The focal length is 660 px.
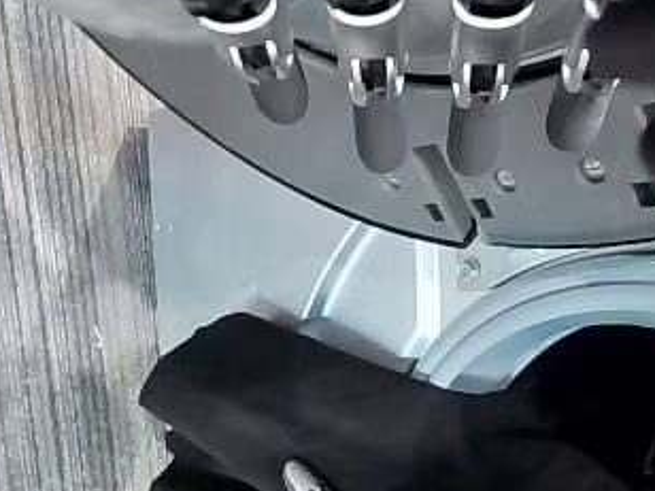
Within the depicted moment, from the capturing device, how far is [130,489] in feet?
1.902

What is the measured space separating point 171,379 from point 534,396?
21.6 cm

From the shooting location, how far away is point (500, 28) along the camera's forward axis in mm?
118

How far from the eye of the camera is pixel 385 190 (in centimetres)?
29.7

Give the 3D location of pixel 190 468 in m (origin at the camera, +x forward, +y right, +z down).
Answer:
(0.469, -0.093, 0.155)

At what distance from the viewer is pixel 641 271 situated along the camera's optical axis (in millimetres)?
258

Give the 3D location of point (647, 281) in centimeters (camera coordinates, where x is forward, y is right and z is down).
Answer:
(25.6, 13.1, 1.5)

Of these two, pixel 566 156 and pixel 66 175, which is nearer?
pixel 566 156

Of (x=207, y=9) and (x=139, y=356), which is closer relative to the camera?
(x=207, y=9)

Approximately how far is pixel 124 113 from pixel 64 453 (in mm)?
277

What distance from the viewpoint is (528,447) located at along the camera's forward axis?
1.060 feet

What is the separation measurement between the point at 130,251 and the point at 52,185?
0.248ft

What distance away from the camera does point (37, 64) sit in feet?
1.809

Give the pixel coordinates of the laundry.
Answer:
(413, 466)

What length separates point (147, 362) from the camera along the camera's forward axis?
23.09 inches

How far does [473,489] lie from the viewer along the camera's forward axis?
330mm

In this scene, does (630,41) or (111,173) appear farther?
(111,173)

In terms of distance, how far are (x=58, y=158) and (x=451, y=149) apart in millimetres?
458
